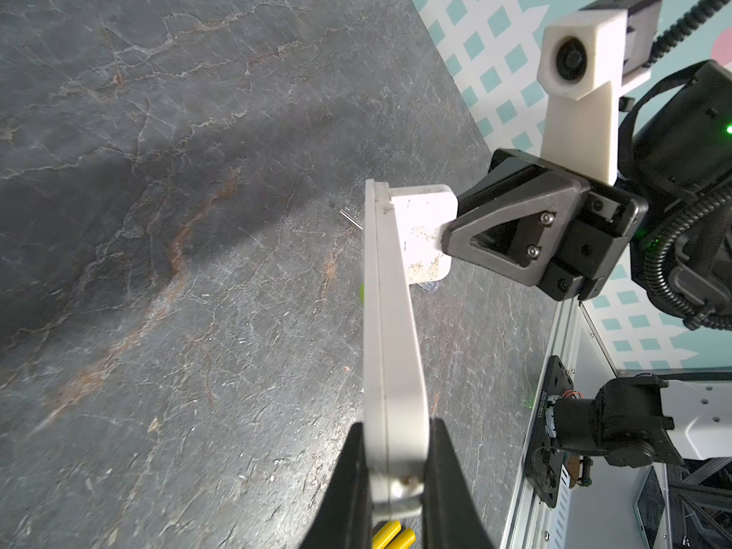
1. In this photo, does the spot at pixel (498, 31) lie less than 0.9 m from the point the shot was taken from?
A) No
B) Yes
B) Yes
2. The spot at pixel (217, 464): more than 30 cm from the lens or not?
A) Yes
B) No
B) No
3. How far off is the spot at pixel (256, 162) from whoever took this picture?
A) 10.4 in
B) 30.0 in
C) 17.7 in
A) 10.4 in
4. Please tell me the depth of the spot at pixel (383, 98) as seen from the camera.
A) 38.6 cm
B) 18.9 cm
A) 38.6 cm
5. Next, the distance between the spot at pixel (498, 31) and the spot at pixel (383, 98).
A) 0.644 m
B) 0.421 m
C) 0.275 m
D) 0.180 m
C) 0.275 m
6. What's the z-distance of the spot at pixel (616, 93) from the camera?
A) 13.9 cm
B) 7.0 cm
A) 13.9 cm
